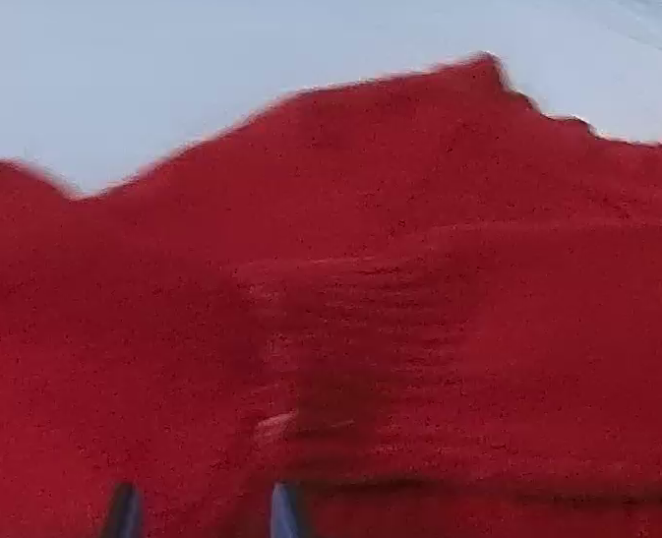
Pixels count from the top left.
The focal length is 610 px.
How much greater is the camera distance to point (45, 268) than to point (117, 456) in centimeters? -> 2.5 cm
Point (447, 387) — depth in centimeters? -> 17.4 cm
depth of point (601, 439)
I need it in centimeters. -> 17.0 cm
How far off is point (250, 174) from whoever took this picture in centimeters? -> 22.5 cm
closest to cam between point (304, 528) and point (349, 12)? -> point (304, 528)
